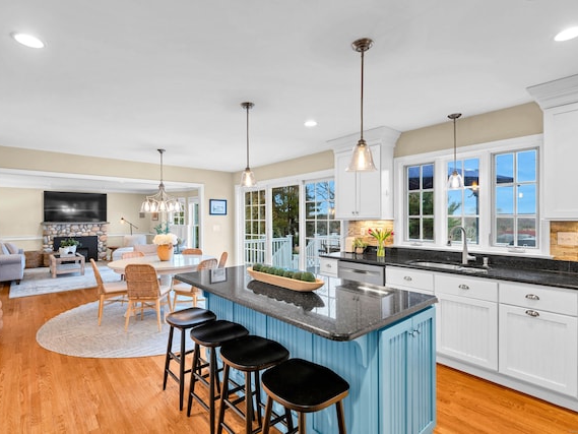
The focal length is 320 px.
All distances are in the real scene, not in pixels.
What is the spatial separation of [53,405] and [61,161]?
377 cm

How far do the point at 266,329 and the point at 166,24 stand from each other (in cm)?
194

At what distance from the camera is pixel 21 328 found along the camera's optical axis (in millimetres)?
3949

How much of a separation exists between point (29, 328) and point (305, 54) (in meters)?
4.54

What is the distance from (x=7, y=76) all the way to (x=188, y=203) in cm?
741

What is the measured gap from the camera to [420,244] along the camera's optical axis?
12.4 ft

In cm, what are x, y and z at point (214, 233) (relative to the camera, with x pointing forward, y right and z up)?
(671, -155, -34)

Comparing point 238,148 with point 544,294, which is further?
point 238,148

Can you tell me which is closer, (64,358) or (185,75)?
(185,75)

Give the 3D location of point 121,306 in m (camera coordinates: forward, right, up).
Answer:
(4.93, -2.59, -1.38)

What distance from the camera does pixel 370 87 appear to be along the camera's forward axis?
263 centimetres

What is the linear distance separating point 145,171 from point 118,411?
4278 millimetres

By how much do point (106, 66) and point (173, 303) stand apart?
3.19 m

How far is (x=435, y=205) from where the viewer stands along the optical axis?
367cm

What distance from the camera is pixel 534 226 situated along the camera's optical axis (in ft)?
10.1

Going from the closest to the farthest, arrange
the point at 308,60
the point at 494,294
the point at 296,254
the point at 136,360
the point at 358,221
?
the point at 308,60, the point at 494,294, the point at 136,360, the point at 358,221, the point at 296,254

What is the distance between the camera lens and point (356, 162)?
2116 mm

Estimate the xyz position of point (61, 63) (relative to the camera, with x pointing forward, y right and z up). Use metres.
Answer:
(2.12, -1.52, 1.03)

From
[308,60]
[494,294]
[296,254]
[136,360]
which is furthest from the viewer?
[296,254]

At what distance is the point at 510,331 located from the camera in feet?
8.45

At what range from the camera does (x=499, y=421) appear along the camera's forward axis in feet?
7.35

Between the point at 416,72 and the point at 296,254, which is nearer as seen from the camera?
the point at 416,72

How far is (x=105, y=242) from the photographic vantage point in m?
10.5
